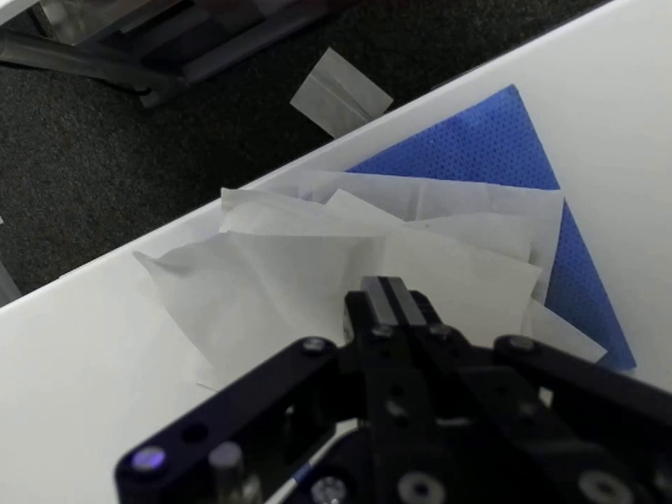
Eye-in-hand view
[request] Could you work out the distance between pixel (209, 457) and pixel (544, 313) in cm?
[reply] Best guess: 27.4 cm.
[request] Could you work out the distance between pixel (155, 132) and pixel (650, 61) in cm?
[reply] Best guess: 110.7 cm.
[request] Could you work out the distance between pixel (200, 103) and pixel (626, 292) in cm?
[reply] Best guess: 105.8 cm.
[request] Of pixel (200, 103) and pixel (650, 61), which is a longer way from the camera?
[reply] It's pixel (200, 103).
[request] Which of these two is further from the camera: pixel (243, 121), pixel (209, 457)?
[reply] Pixel (243, 121), it's more distant.
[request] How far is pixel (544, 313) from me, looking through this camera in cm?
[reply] Roughly 31.2 cm from the viewpoint.
